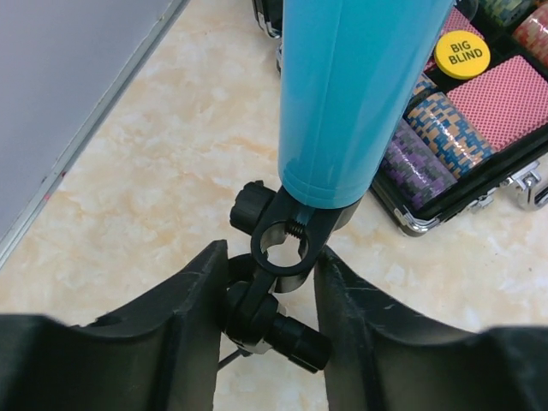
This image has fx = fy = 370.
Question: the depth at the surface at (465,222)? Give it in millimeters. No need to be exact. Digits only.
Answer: 313

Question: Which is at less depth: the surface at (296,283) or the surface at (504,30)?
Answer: surface at (296,283)

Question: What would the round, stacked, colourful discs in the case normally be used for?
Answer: Betting in poker games

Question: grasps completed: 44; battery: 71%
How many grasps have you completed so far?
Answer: I have completed 44 grasps so far.

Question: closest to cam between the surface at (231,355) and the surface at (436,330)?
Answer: surface at (436,330)

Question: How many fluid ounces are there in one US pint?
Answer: 16 fluid ounces

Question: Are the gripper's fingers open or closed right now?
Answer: The gripper is closed on the black clamp-like part between its fingers.

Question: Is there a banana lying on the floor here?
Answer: No, there isn't.

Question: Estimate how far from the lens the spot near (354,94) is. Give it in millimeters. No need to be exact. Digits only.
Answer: 88

